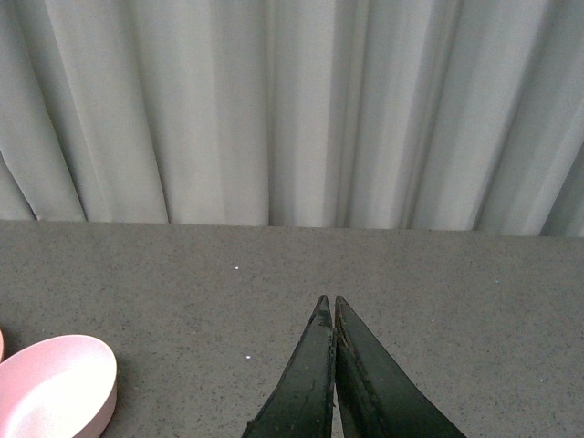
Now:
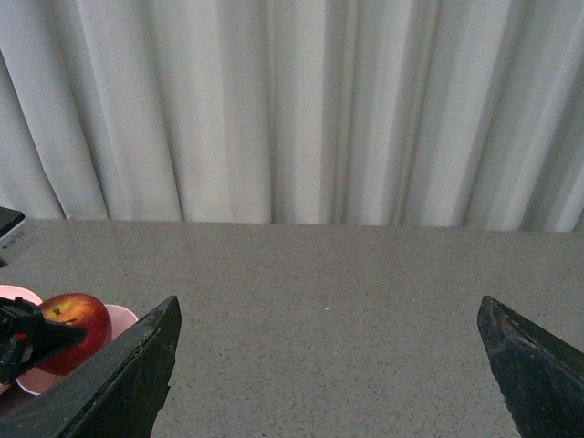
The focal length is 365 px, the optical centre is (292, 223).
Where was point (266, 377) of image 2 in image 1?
hidden
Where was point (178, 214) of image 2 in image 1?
[164, 215]
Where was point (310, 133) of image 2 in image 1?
[315, 126]
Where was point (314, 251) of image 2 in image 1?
[318, 260]
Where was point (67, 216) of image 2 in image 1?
[37, 217]
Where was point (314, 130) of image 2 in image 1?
[319, 122]
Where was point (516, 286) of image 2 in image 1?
[546, 303]
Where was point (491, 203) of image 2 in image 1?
[510, 205]
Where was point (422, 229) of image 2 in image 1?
[436, 233]
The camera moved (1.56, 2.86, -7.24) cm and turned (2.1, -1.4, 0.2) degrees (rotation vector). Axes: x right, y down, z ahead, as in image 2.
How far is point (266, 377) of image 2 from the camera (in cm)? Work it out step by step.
Same point in image 1: hidden, so can't triangulate
Estimated depth ≈ 40.9 cm
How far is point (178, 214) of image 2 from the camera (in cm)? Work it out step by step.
Same point in image 1: (164, 215)
Lens distortion: small
Corrected for the turn = (164, 215) rotated by (-2.1, 1.4, -0.2) degrees = (174, 229)
Parallax in y = 229 - 214 = 15 px
Pixels from centre = 229 - 223 = 6 px
Depth = (focal length × move down - pixels from centre × move ahead) / parallax = (365 × 2.86 - 6 × (-7.24)) / 15 = (1043.9 - (-43.44)) / 15 = 1087.34 / 15 = 72.5 cm
